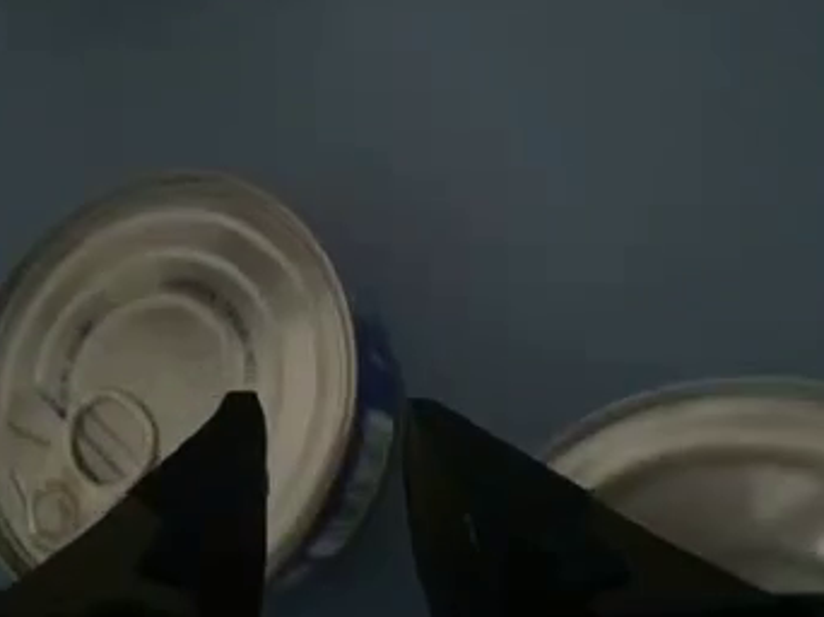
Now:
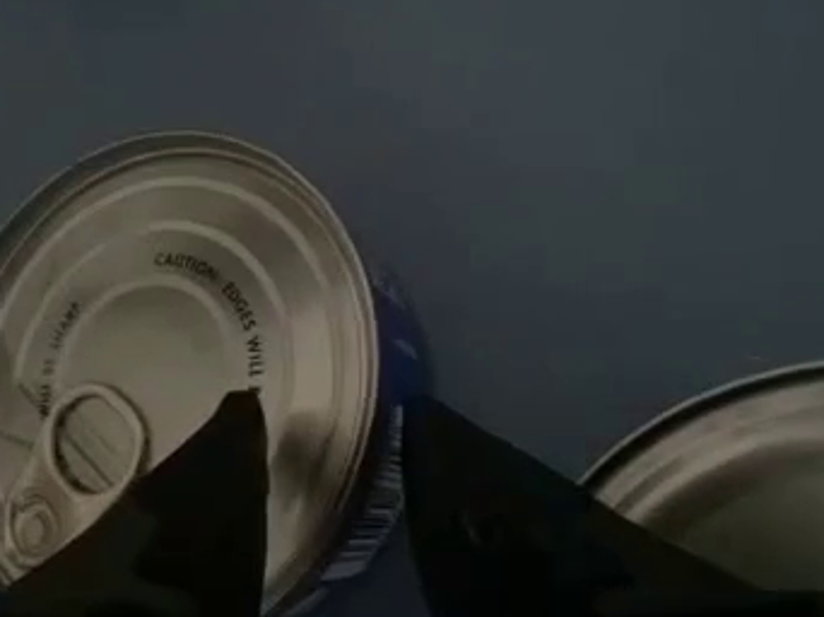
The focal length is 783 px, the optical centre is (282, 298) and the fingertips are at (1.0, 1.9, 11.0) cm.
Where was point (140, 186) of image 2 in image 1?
[149, 217]
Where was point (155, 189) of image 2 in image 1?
[162, 219]
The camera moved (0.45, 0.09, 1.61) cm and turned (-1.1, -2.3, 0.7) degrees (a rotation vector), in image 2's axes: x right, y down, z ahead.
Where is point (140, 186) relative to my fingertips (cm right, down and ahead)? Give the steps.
Same point in image 1: (149, 217)
Lens distortion: small
Corrected for the turn = (149, 217) rotated by (1.1, 2.3, -0.7) degrees = (180, 204)
Parallax in x = 180 − 140 = 40 px
Pixels from centre = 180 − 282 = -102 px
Depth = (focal length × move right − pixels from centre × move ahead) ÷ parallax = (783 × 0.45 − (-102) × 1.61) ÷ 40 = (352.35 − (-164.22)) ÷ 40 = 516.57 ÷ 40 = 12.9 cm
Right of the camera = (x − centre x) × depth ÷ focal length = (140 − 282) × 12.9 ÷ 783 = -2.3 cm
Down from the camera = (y − centre y) × depth ÷ focal length = (186 − 298) × 12.9 ÷ 783 = -1.8 cm
From the fingertips = (right, down, depth) − fingertips = (-2.3, -1.8, 12.9) − (1.0, 1.9, 11.0) = (-3.3, -3.7, 1.9) cm
Is that point where the fingertips would close? no
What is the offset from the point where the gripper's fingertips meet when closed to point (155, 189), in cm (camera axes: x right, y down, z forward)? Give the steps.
Same point in image 1: (162, 219)
Lens distortion: small
Corrected for the turn = (162, 219) rotated by (1.1, 2.3, -0.7) degrees = (193, 206)
Parallax in x = 193 − 155 = 38 px
Pixels from centre = 193 − 282 = -89 px
Depth = (focal length × move right − pixels from centre × move ahead) ÷ parallax = (783 × 0.45 − (-89) × 1.61) ÷ 38 = (352.35 − (-143.29)) ÷ 38 = 495.64 ÷ 38 = 13.0 cm
Right of the camera = (x − centre x) × depth ÷ focal length = (155 − 282) × 13.0 ÷ 783 = -2.1 cm
Down from the camera = (y − centre y) × depth ÷ focal length = (189 − 298) × 13.0 ÷ 783 = -1.8 cm
From the fingertips = (right, down, depth) − fingertips = (-2.1, -1.8, 13.0) − (1.0, 1.9, 11.0) = (-3.1, -3.7, 2.0) cm
Is that point where the fingertips would close? no
